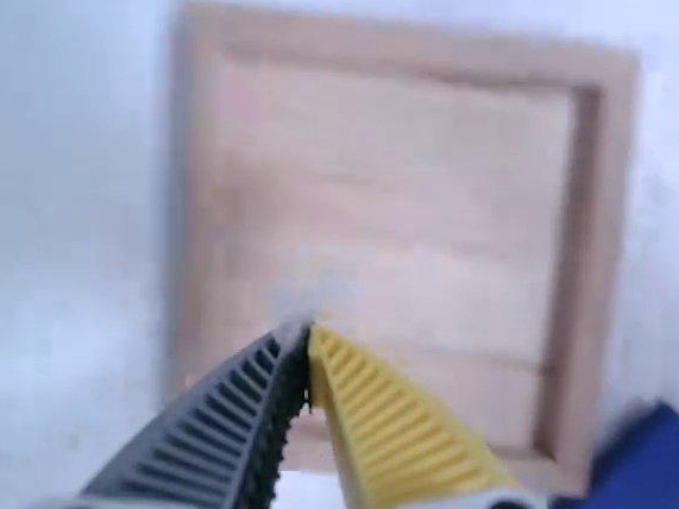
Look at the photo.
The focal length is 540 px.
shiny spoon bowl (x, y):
no shiny spoon bowl in this image
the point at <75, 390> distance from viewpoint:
15.8 cm
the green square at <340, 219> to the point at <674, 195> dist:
not visible
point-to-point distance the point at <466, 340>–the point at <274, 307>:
5.8 cm
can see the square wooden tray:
yes
